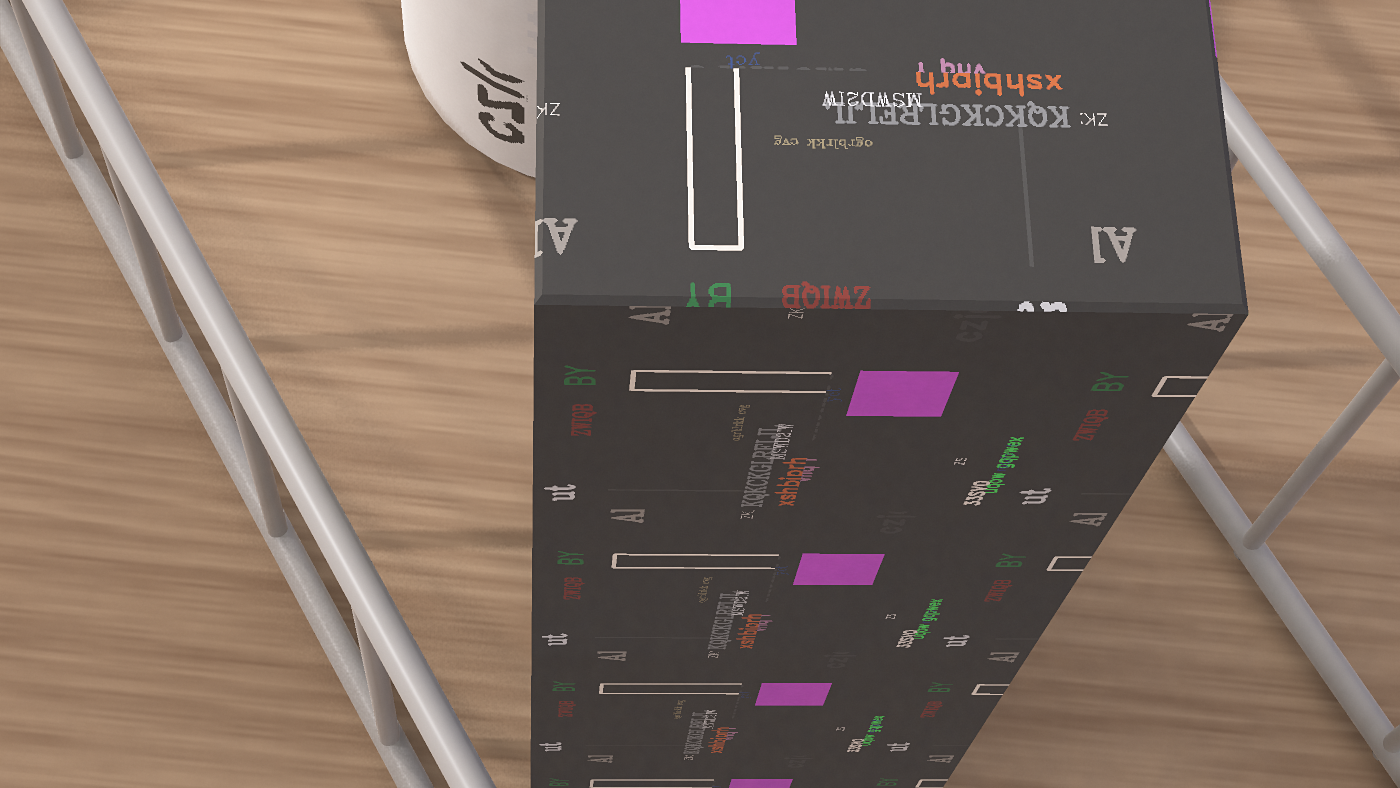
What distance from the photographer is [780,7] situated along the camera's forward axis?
25.5 centimetres

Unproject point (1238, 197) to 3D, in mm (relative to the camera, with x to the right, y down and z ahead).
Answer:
(113, -41, 495)

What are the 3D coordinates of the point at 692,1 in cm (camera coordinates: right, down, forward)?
(-0.1, -4.2, 25.5)

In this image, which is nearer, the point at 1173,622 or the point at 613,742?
the point at 613,742

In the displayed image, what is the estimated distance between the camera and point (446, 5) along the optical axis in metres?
0.440

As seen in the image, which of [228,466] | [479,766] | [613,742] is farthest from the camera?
[228,466]

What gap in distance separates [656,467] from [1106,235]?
64 mm

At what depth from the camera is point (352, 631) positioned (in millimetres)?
444

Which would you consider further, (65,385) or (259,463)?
(65,385)

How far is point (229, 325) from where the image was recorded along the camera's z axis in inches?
14.29

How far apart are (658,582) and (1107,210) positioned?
0.318 feet

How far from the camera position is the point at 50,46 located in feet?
1.254

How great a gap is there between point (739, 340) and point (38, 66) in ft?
0.780

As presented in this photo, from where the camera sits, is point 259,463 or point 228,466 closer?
point 259,463

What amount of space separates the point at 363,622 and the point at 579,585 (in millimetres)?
44

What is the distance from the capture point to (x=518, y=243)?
1.573ft

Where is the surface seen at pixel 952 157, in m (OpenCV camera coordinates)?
(0.027, -0.025, 0.249)

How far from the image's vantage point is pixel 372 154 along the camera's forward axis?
486mm

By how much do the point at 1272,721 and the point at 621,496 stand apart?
205mm

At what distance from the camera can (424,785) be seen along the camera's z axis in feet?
1.401

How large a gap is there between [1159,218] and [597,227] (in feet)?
0.193

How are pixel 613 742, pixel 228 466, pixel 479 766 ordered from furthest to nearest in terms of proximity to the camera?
pixel 228 466 > pixel 613 742 > pixel 479 766

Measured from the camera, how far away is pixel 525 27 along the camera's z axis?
1.408 feet
